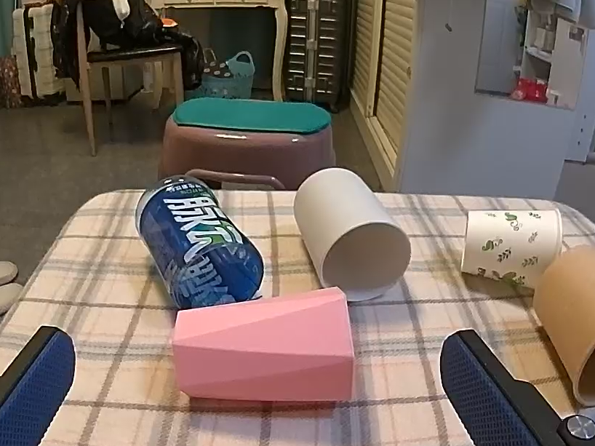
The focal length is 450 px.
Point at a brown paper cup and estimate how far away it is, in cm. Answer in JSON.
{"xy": [590, 305], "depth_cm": 21.7}
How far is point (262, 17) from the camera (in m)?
2.327
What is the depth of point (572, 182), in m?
1.310
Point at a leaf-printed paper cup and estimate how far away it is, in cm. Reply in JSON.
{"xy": [509, 247], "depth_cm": 31.0}
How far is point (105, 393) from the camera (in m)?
0.247
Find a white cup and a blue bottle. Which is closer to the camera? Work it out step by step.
White cup: pixel (359, 253), depth: about 31.4 cm
Blue bottle: pixel (206, 260), depth: about 27.6 cm
Comparison: 27.6 < 31.4
Closer to the camera: blue bottle
